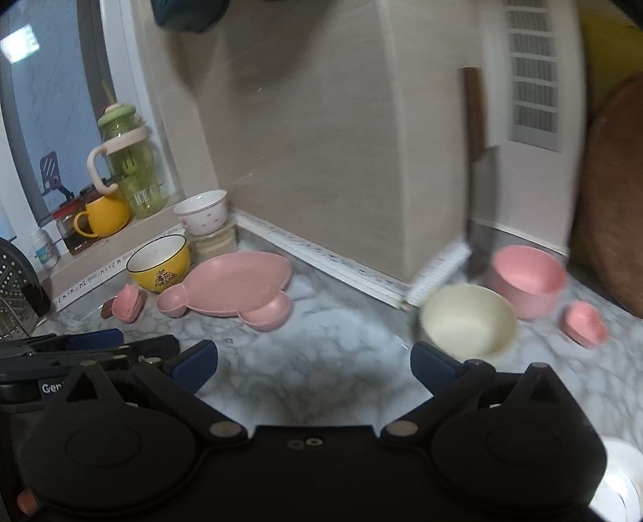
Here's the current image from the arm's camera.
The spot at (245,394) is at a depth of 13 in.
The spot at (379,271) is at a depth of 13 in.
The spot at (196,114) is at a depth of 20 in.
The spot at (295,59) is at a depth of 10 in.
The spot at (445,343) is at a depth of 13 in.
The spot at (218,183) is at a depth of 24 in.
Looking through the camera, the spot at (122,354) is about 6 in away.
